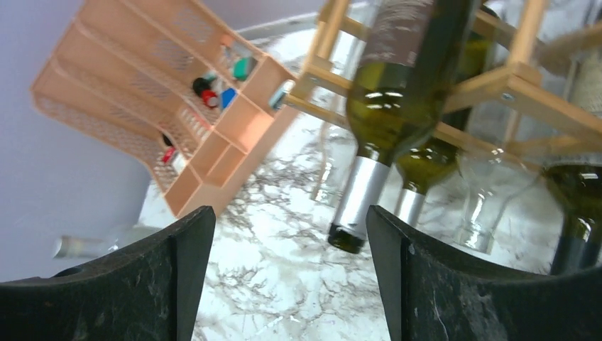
**A shout from the camera bounces off each object. Which of the wine bottle at <573, 172> or the marble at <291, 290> sends its echo back quicker?**
the wine bottle

**If the robot pushed the marble sideways toward the wine bottle at <573, 172>, would it push to the left or right, as seen by the camera?**
right

**For a person standing opposite the camera and facing it, which side of the wine bottle at <573, 172> is the marble on from their point of view, left or right?**
right

**If a portrait-mode effect kept the foreground crisp and blurred the background, which of the wine bottle at <573, 172> or the marble would end up blurrier?**
the marble

**Scanning this photo from bottom to top, which of the marble or the wine bottle at <573, 172> do you reach last?**
the wine bottle

